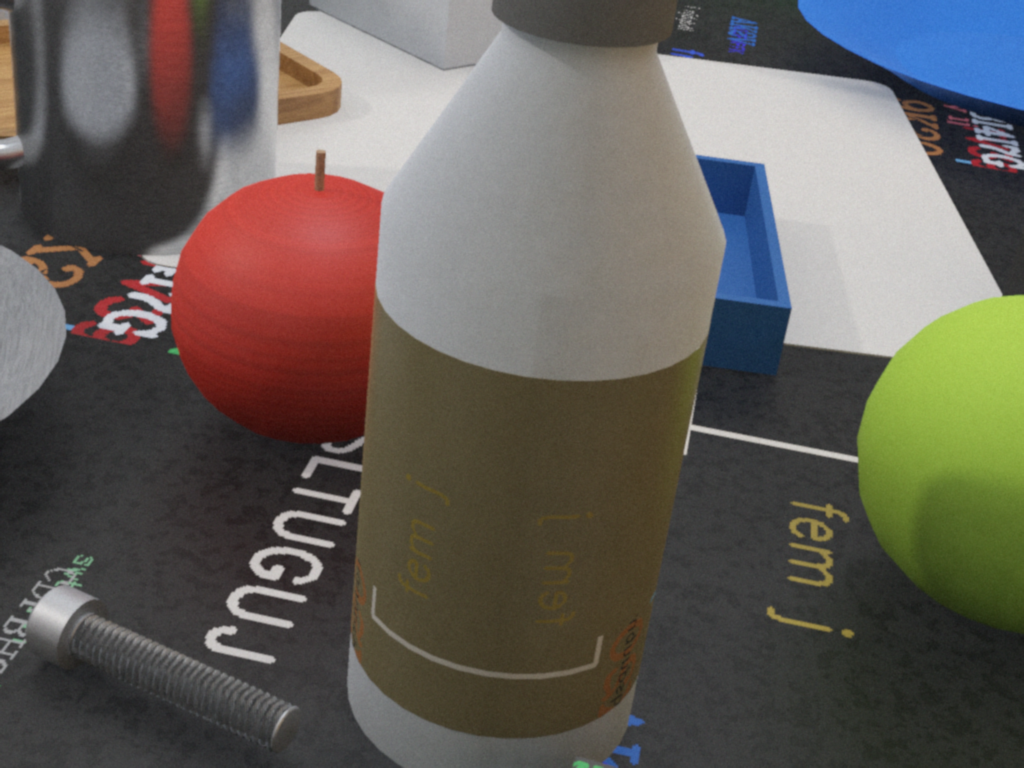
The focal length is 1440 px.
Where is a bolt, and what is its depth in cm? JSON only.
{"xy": [154, 668], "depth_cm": 29.0}
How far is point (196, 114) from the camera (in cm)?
45.0
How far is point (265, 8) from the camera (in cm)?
45.5
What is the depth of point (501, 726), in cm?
27.6
